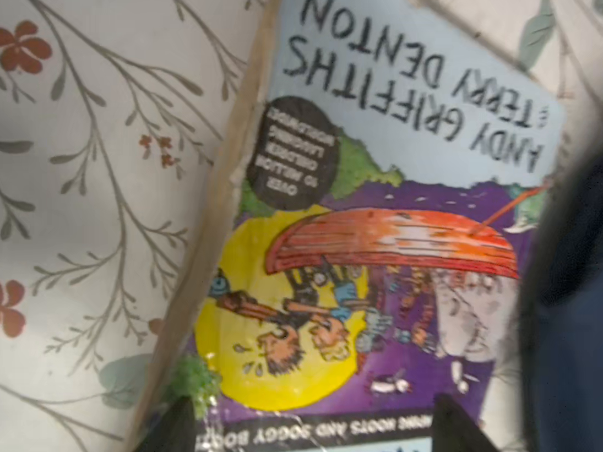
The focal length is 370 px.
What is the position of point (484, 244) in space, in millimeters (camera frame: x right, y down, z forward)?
(71, 6, 141)

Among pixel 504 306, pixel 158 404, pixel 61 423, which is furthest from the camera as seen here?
pixel 504 306

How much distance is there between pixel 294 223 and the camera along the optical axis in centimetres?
11.5

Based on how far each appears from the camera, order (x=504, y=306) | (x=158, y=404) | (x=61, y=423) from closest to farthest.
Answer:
(x=158, y=404), (x=61, y=423), (x=504, y=306)

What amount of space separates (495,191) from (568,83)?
3.21 inches

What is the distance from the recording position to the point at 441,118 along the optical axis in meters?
0.13

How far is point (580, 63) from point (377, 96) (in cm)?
12.8

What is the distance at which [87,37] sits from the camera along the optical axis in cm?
11.7

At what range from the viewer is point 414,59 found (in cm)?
12.1

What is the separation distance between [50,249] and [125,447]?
6.9cm

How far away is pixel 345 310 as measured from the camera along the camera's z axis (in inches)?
4.87

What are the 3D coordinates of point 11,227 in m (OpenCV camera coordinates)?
(-0.090, 0.000, 0.118)

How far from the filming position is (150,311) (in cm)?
13.2

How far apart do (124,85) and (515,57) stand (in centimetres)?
16.4

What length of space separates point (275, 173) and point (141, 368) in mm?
81

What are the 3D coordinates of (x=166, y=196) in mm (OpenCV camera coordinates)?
(-46, -10, 129)

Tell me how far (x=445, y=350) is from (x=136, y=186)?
4.92 inches

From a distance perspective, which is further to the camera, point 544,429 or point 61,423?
point 544,429

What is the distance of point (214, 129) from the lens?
0.13 meters

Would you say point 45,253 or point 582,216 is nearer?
point 45,253

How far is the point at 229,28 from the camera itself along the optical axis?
0.422 ft

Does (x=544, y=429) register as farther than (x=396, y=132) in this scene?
Yes

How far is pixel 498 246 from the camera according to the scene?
14.4 centimetres
